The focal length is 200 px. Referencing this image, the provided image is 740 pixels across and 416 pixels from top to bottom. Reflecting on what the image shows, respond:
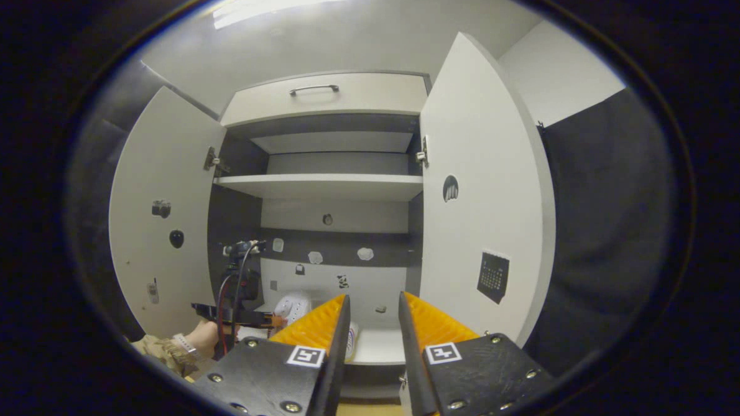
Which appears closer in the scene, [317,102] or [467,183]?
[467,183]

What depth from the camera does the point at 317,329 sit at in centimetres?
8.9

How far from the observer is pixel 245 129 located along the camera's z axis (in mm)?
407

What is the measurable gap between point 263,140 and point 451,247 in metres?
0.604

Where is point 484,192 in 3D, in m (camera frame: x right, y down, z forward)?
(0.102, -0.016, 0.156)

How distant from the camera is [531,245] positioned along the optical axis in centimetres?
9.1

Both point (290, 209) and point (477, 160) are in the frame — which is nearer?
point (477, 160)

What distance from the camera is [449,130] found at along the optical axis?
8.97 inches

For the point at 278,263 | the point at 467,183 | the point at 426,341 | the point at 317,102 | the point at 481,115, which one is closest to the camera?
the point at 426,341

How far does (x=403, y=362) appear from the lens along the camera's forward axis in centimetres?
31.0

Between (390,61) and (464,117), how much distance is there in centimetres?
143.1

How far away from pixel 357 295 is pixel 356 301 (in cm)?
2.6

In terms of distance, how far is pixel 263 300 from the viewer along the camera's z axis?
59.4cm

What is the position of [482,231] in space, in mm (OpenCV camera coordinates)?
(100, 23, 156)

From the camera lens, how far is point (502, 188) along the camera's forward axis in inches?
5.07

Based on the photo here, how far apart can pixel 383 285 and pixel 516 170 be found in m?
0.576

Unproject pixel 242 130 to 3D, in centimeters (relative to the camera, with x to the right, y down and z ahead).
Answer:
(-34.0, -23.5, 41.5)

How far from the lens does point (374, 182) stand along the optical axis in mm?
395

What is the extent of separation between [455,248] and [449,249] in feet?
0.063

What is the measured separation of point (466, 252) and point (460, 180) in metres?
0.090

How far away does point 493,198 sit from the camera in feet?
0.463

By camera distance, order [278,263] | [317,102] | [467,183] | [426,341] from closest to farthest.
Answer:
[426,341] < [467,183] < [317,102] < [278,263]

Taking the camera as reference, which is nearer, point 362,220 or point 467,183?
point 467,183
